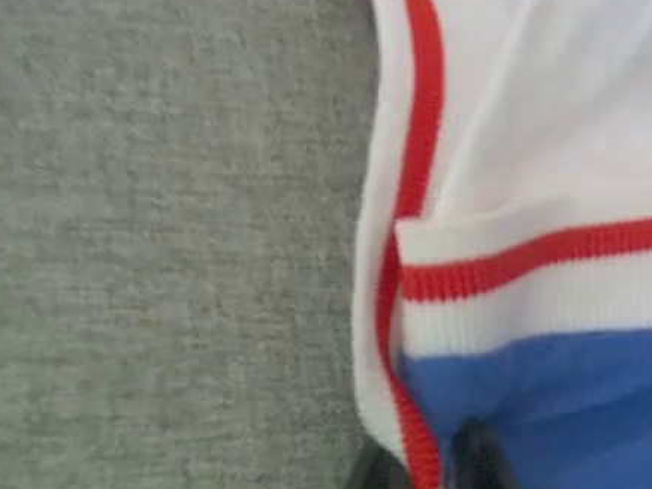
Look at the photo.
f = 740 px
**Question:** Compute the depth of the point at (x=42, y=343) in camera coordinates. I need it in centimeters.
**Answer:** 10 cm

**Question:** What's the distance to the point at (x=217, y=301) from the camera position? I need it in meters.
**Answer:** 0.11 m

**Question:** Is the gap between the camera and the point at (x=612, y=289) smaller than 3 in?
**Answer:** No

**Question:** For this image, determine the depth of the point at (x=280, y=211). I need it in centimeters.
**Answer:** 11 cm

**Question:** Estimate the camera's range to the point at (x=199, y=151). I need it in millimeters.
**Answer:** 115 mm

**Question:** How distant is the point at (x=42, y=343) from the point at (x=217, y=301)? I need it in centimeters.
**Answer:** 2 cm

